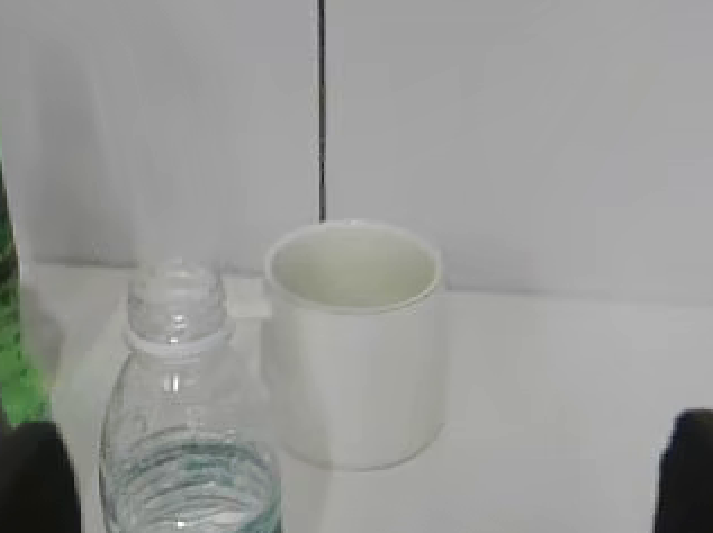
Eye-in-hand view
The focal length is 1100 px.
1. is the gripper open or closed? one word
open
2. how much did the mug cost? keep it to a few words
can't tell from a photo
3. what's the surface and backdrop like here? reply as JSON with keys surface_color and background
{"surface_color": "white", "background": "plain pale grey-white panels with a dark vertical seam"}
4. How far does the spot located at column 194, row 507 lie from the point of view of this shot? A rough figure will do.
334 mm
